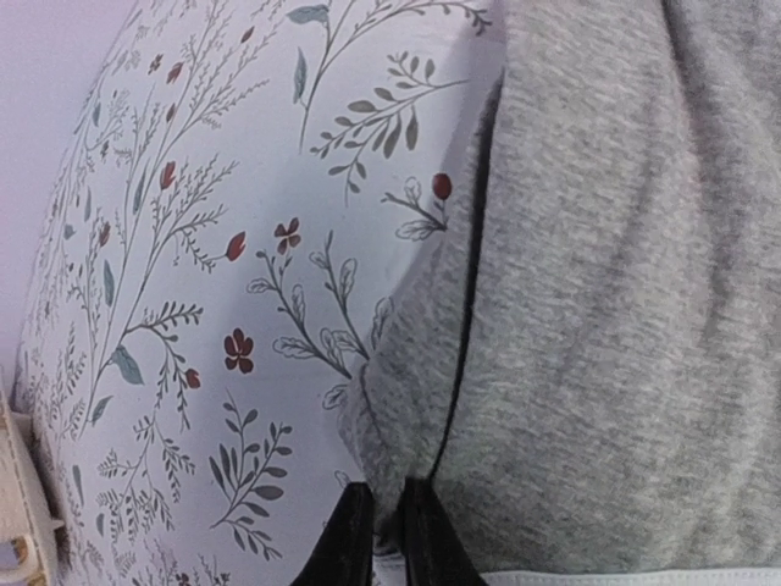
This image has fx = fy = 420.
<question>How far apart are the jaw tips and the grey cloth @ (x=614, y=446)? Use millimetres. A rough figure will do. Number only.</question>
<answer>55</answer>
